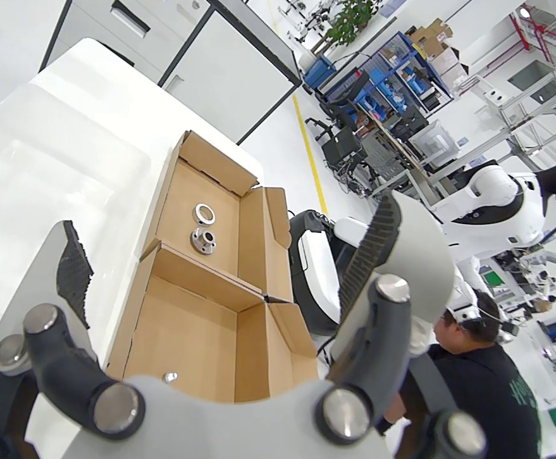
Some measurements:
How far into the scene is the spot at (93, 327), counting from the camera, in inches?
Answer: 14.3 inches
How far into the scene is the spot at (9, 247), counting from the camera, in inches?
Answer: 12.9 inches
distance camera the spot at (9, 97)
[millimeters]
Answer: 420 millimeters
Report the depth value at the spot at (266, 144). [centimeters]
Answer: 312.6 centimeters
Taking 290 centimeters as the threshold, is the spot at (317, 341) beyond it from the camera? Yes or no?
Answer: no
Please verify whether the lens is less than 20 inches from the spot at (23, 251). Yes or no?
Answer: yes
